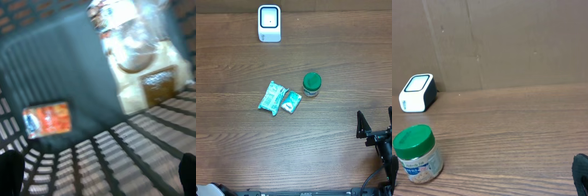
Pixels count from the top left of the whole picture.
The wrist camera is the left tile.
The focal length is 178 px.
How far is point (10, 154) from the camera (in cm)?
8.7
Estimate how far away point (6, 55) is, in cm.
31.6
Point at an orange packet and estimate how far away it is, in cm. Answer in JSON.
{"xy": [47, 118], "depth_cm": 30.2}
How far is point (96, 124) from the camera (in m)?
0.34
